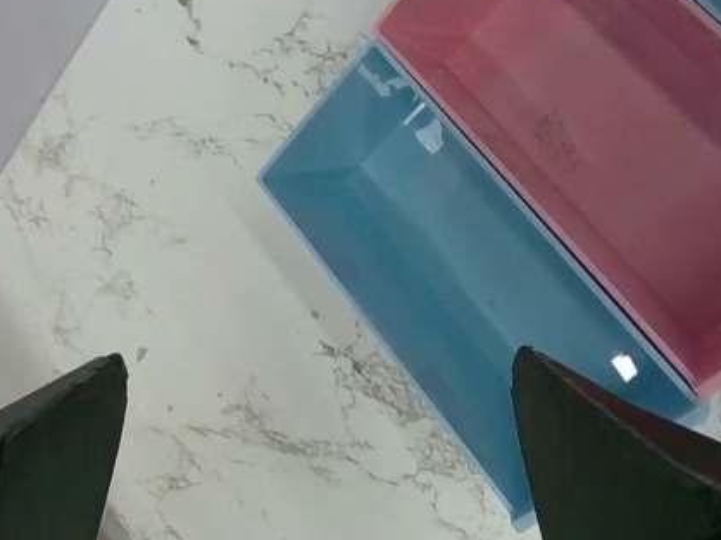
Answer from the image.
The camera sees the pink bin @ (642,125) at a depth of 274mm.
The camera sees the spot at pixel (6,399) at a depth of 465mm.
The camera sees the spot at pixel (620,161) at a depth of 278mm.
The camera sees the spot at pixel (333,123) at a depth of 282mm.
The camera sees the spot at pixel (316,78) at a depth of 342mm.
